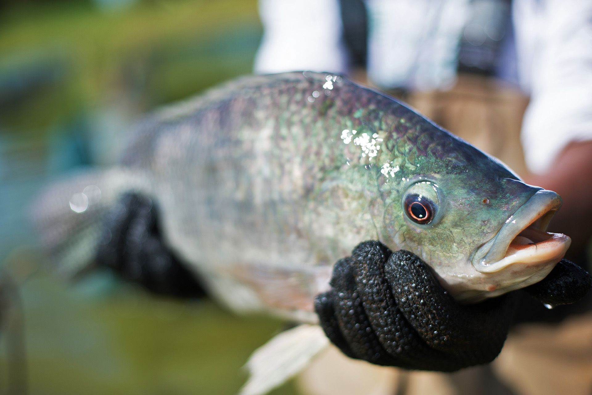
How far is the black glove at <142, 249> from me, looking through this camera in inches? Return JSON. Answer: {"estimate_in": 13.8}
